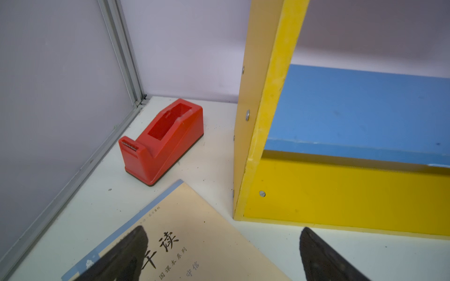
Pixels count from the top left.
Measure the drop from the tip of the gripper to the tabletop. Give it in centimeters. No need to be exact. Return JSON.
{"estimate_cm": 12}
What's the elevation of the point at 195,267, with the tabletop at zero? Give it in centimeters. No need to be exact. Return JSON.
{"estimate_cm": 0}
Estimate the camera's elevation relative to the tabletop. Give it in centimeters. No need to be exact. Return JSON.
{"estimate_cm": 23}
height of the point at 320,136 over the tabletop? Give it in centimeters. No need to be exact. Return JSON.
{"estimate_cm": 14}
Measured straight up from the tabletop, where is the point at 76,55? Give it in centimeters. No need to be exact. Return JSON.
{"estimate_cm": 13}
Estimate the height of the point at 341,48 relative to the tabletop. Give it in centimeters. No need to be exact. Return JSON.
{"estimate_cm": 14}
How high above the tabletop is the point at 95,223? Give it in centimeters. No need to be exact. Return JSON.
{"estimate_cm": 0}
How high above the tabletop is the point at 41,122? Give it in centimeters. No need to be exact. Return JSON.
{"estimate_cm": 8}
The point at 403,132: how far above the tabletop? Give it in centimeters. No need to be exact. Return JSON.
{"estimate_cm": 14}
